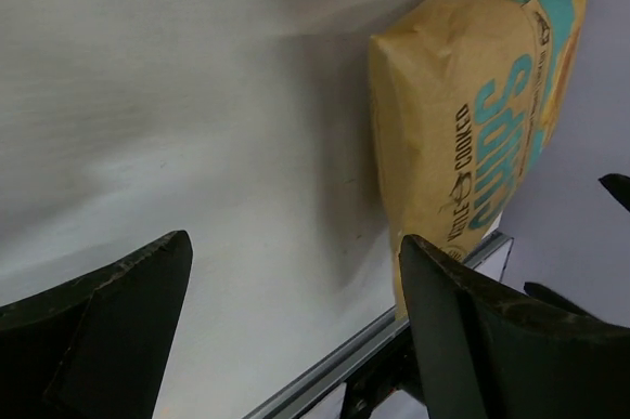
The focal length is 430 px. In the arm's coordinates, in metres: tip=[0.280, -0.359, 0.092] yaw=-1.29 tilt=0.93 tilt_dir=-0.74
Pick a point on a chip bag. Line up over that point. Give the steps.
Chip bag: pixel (468, 115)
Going straight down, the gripper lands at: (179, 186)
Gap right in the picture ≈ 0.123 m
Gap up in the picture ≈ 0.022 m
Picture right, in the arm's axes = (cos(yaw), sin(yaw)) = (cos(-1.29), sin(-1.29)) = (0.277, -0.961)
Picture up, in the arm's axes = (-sin(yaw), cos(yaw)) = (0.961, 0.277)
Move = gap right * picture right + gap up * picture up = 0.123 * (0.277, -0.961) + 0.022 * (0.961, 0.277) = (0.055, -0.112) m
New position = tip + move = (0.280, -0.359) + (0.055, -0.112) = (0.335, -0.471) m
Length of the move = sqrt(0.055^2 + (-0.112)^2) = 0.125 m
Already lined up (within 0.02 m)? 0.125 >= 0.02, so no
